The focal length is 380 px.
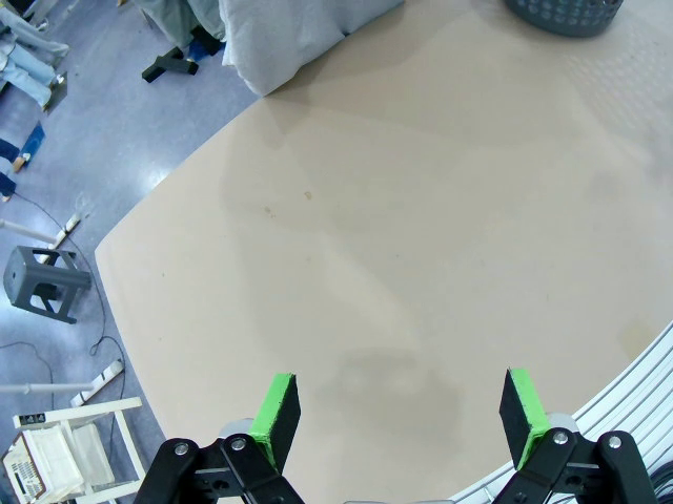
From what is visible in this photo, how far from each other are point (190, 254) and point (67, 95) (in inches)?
113.78

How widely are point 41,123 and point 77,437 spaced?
2.51 metres

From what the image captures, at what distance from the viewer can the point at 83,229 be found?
6.118 feet

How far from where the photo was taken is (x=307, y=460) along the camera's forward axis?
1.364 feet

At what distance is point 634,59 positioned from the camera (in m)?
0.38

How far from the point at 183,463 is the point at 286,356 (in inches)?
14.58

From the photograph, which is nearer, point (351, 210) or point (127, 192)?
point (351, 210)

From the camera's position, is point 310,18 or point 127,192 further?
point 127,192

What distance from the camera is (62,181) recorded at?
2.04 m

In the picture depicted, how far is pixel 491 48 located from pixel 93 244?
2.09m

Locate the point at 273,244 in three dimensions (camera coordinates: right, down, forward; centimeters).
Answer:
(-7.9, -1.7, 48.0)

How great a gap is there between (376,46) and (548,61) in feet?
0.81

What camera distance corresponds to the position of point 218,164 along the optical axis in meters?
0.53

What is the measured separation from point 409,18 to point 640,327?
525 mm

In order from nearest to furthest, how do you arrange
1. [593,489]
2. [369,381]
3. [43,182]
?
[593,489]
[369,381]
[43,182]

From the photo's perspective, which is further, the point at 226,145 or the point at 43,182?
the point at 43,182

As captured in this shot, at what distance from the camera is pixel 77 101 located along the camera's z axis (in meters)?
2.19

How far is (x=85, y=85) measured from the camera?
2.20 m

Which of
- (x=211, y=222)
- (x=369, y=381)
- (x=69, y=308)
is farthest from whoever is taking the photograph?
(x=69, y=308)

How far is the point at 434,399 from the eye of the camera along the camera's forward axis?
389 millimetres

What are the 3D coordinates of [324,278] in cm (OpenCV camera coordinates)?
(-1.4, 2.5, 45.2)

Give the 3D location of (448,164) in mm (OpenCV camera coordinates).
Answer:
(135, -112, 434)

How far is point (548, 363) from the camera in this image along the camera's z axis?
1.180 ft
